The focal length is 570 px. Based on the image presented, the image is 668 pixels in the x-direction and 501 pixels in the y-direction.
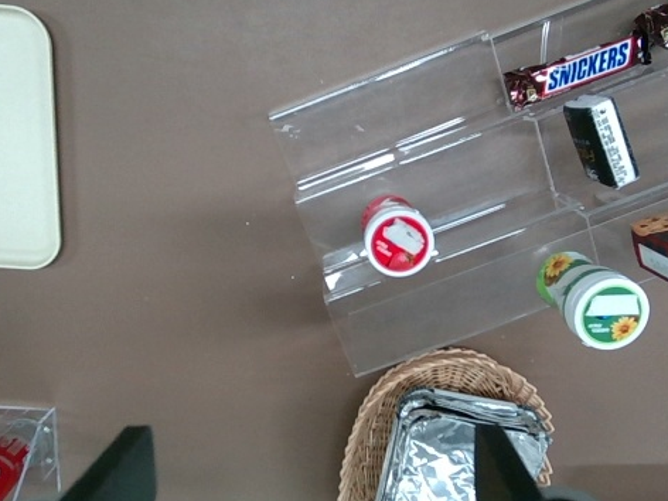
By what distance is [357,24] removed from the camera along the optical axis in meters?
0.542

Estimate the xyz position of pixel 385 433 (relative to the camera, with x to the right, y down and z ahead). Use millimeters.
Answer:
(58, 205, 632)

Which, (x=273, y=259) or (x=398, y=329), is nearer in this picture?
(x=398, y=329)

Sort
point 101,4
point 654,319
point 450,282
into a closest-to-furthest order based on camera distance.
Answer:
point 450,282
point 101,4
point 654,319

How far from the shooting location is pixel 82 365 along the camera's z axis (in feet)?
2.118

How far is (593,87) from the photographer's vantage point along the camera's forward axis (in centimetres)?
51.8

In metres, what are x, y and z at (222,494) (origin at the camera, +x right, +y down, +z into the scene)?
(-0.131, 0.289, 0.680)

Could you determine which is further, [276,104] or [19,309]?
[19,309]

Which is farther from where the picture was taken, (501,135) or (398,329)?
(501,135)

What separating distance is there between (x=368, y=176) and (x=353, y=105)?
7.3cm

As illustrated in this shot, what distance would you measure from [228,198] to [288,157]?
0.252 feet

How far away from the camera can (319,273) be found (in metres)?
0.610

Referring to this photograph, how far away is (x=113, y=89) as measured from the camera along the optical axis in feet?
1.851

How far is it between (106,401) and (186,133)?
0.320 metres

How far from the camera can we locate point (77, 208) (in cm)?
59.6

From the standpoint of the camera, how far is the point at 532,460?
56.8 cm

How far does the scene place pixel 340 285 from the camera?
0.581 m

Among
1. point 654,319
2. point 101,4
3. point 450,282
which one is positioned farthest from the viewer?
point 654,319

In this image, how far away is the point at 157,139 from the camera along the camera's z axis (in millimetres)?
577

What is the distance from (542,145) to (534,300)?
177mm

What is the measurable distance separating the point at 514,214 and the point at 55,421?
0.564 m

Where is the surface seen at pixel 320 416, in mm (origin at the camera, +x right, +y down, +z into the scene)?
(-15, 192, 655)

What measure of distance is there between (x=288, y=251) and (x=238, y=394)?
17.9cm
